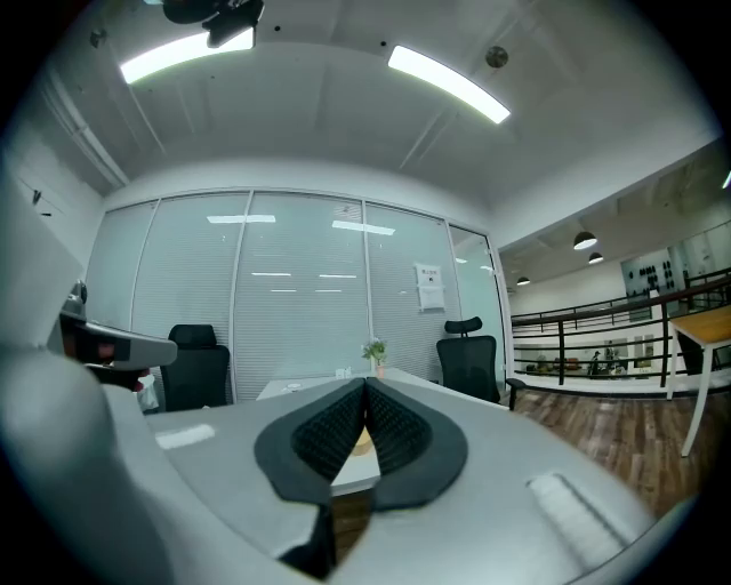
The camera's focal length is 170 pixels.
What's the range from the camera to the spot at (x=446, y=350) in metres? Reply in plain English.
It's roughly 1.41 meters from the lens.
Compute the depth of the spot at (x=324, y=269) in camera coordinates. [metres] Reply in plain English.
Close to 1.41 meters.
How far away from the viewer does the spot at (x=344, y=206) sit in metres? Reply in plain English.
It's roughly 1.60 meters from the lens.
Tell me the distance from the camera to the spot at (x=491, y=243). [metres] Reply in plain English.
It's 2.28 meters away.
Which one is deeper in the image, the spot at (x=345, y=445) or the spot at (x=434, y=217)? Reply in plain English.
The spot at (x=434, y=217) is deeper.
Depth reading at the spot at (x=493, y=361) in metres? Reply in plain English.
1.17 meters or so.
